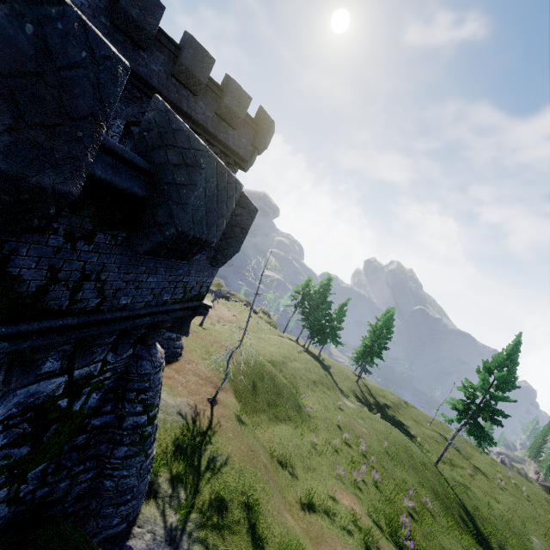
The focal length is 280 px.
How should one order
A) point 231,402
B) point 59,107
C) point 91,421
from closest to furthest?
point 59,107
point 91,421
point 231,402

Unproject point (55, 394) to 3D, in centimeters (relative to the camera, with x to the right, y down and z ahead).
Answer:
(-411, 225, 515)

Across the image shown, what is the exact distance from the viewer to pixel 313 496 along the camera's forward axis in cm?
1320

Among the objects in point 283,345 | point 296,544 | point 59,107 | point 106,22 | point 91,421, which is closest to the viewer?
point 59,107

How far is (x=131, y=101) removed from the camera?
40.3 feet

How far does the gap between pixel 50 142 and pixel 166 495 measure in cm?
1100

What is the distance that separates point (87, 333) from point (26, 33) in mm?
4049

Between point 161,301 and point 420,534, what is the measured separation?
21.3 m

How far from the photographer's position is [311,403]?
1005 inches

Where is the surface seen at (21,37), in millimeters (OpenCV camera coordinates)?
(-1592, -1494, 1729)

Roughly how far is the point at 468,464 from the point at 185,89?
47465mm

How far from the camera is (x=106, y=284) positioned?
4344 mm

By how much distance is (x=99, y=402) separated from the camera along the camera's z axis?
6543 mm

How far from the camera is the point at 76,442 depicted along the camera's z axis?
6324 millimetres

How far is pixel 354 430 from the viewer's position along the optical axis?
2425 centimetres

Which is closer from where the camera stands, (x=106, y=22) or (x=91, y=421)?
(x=91, y=421)

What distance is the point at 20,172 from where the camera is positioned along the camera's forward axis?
2037 mm

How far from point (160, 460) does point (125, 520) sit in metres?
2.02

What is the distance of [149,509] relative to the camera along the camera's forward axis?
27.8 feet

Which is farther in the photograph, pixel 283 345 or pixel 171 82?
pixel 283 345

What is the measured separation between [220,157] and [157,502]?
1574 cm

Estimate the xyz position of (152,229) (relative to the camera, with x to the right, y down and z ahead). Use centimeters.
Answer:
(-188, -69, 422)

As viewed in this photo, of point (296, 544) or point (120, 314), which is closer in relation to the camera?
point (120, 314)
